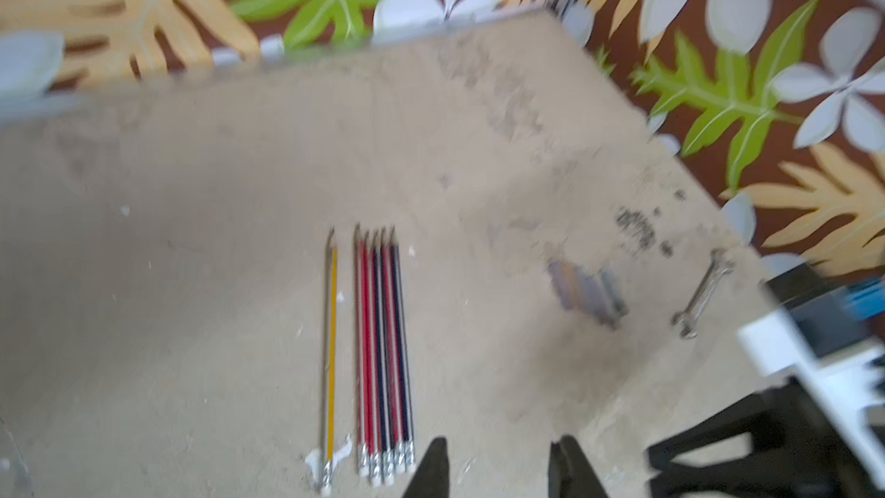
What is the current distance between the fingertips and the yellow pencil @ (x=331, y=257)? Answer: approx 28.7 cm
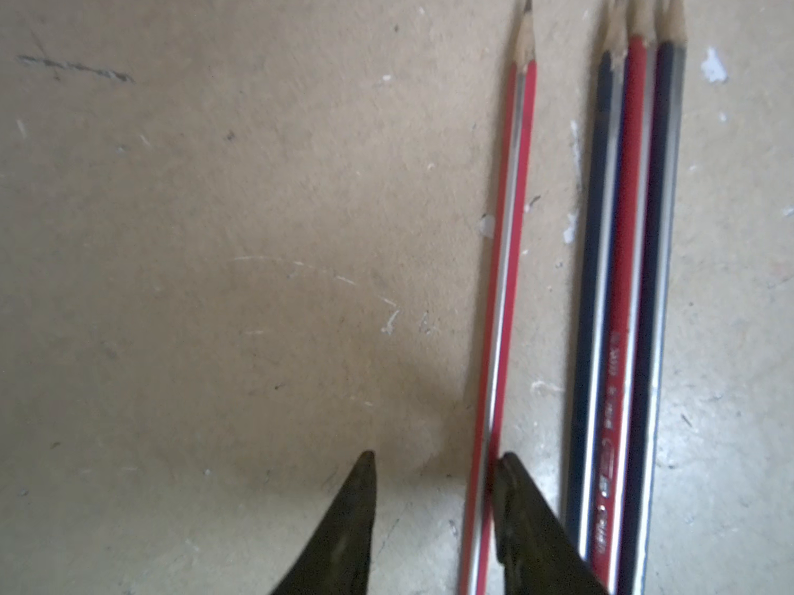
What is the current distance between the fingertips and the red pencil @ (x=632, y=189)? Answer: approx 8.8 cm
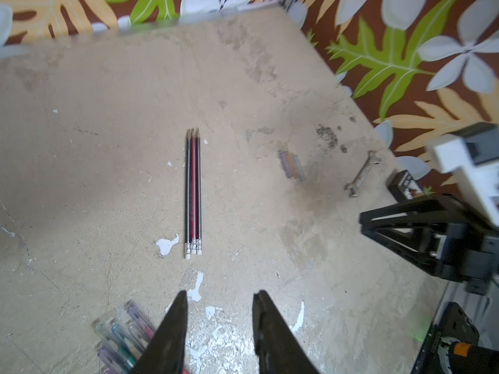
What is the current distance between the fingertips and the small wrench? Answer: approx 42.2 cm
